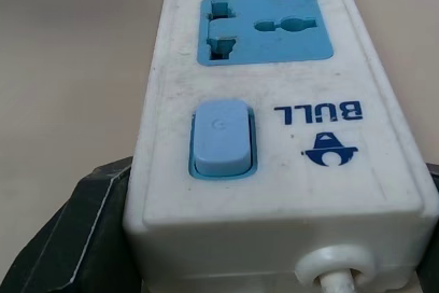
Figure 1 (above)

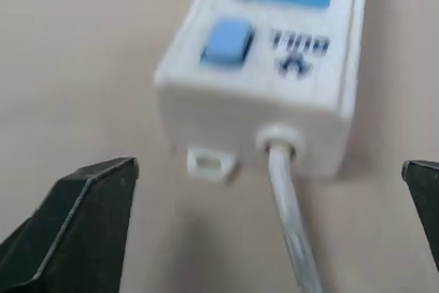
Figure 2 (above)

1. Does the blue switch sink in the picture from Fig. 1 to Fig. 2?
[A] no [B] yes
A
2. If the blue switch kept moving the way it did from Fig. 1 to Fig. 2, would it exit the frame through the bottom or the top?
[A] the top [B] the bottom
A
